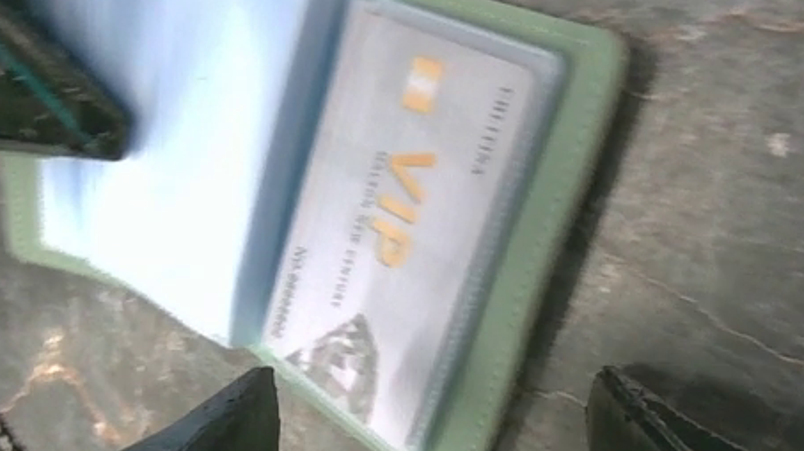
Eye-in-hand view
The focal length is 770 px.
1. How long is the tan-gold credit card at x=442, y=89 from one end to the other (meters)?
~0.090 meters
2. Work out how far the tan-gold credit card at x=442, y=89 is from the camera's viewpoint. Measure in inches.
~6.2 inches
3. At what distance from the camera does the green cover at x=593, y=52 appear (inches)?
~5.8 inches
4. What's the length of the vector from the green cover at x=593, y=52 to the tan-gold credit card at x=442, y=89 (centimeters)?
~3.1 centimeters
